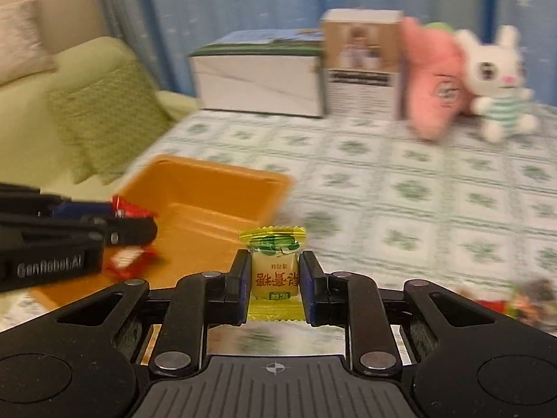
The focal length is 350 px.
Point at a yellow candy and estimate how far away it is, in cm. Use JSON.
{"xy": [274, 273], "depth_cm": 13.7}
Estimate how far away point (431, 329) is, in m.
0.066
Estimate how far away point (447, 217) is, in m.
0.403
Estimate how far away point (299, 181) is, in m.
0.505
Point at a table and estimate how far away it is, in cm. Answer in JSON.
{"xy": [463, 189], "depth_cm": 43.6}
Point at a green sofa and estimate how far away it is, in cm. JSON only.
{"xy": [17, 114], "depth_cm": 104.4}
